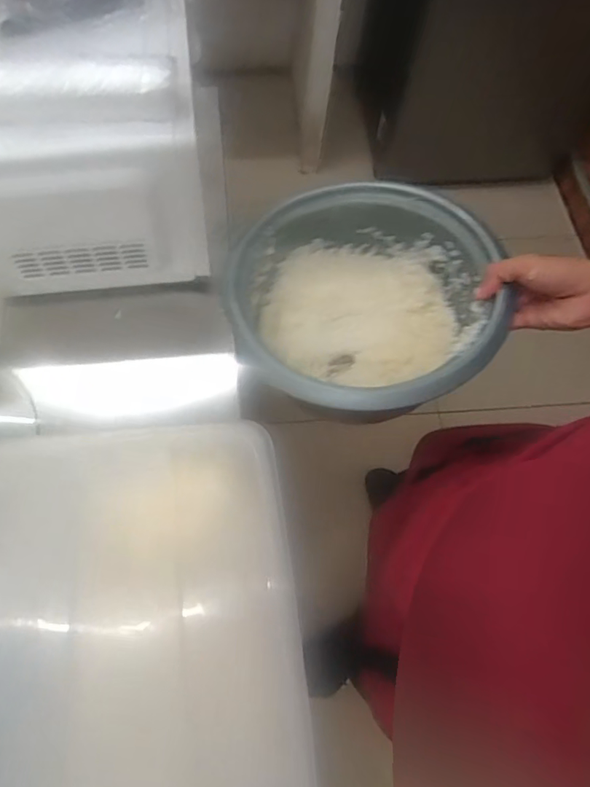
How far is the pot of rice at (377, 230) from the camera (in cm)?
58.2
